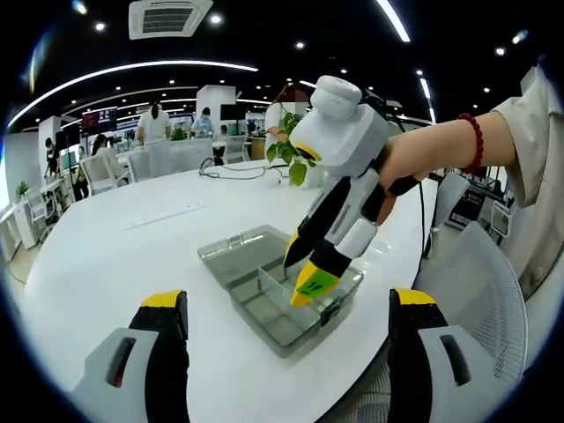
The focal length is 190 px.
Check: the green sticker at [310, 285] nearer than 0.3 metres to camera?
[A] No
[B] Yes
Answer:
[B] Yes
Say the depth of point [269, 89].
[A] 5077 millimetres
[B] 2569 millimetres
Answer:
[A] 5077 millimetres
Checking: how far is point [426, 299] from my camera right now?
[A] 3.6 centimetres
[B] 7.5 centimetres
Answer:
[B] 7.5 centimetres
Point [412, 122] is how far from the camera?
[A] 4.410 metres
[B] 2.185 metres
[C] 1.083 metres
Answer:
[A] 4.410 metres
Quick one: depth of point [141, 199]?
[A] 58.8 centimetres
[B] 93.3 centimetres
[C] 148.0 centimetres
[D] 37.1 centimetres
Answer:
[A] 58.8 centimetres
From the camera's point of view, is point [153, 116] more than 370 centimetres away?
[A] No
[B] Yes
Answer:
[A] No
